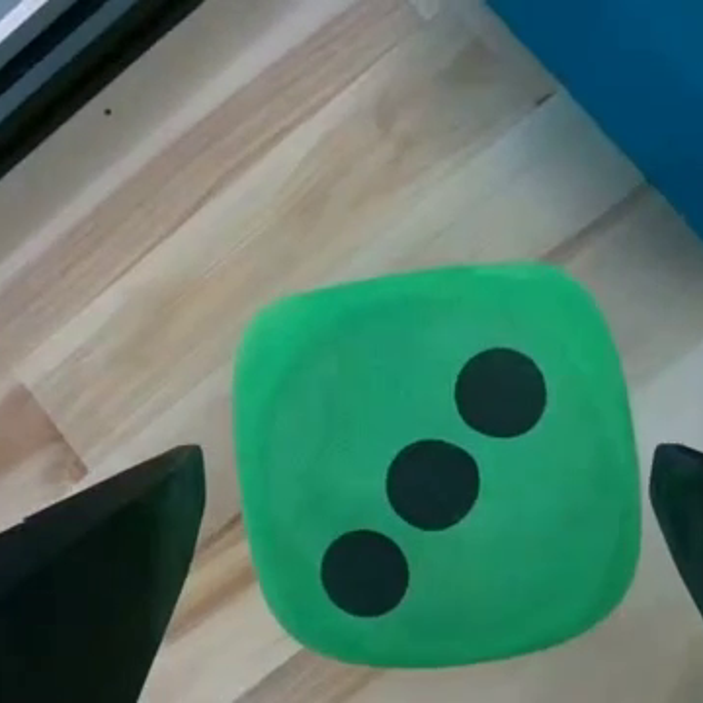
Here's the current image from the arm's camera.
Q1. Do you know how wide the green die is (inches)? Roughly is fine.
A1. 3

Q2. the depth at the green die (inches)? Roughly is fine.
A2. 5

